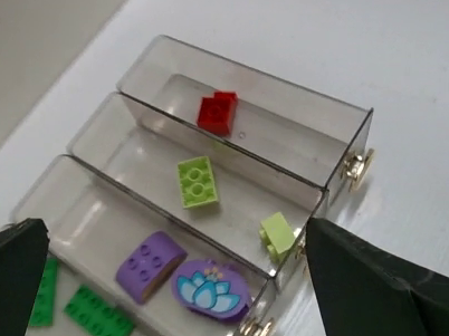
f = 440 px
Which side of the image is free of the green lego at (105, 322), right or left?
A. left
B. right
B.
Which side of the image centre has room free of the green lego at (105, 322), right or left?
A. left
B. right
B.
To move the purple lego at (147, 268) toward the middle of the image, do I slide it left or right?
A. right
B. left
A.
